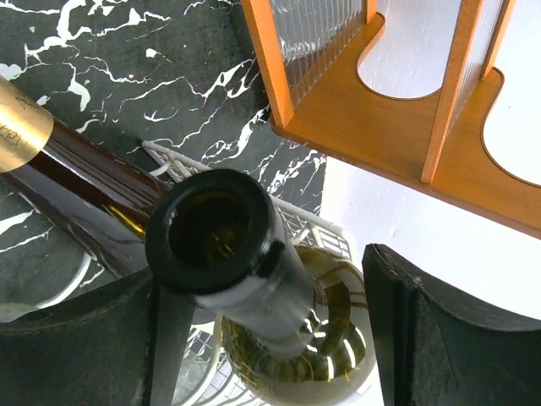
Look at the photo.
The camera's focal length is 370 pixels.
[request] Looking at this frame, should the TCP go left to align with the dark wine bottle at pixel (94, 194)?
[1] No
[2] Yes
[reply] [2]
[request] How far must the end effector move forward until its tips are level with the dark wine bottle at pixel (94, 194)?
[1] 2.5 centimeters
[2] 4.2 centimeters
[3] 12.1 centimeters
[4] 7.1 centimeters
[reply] [1]
